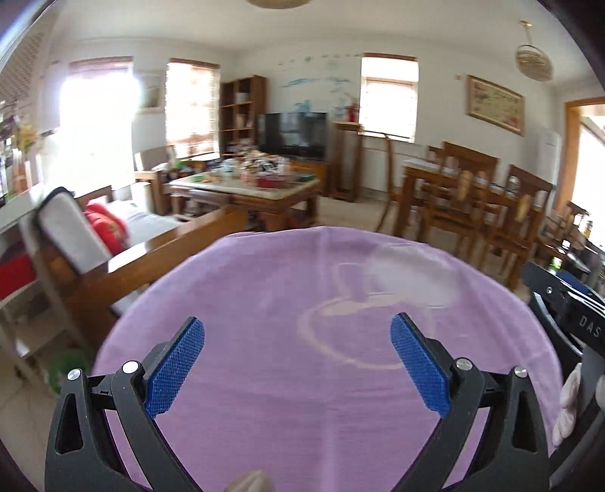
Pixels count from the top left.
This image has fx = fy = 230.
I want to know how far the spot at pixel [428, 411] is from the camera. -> Somewhere near 0.15 meters.
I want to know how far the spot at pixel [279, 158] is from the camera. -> Somewhere near 2.15 meters.
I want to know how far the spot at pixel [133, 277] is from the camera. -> Somewhere near 0.70 meters.
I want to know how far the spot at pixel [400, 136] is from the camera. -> Somewhere near 2.99 meters.
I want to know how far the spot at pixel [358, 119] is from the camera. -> Somewhere near 2.87 meters.
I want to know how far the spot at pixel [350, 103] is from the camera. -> Somewhere near 3.06 meters.
